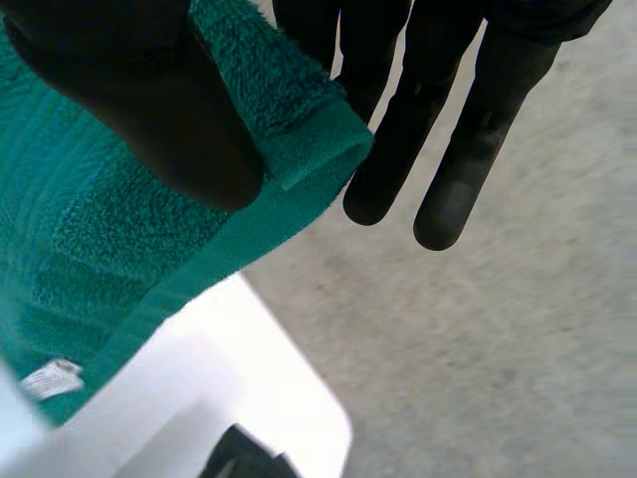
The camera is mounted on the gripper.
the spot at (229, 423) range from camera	16.0 inches
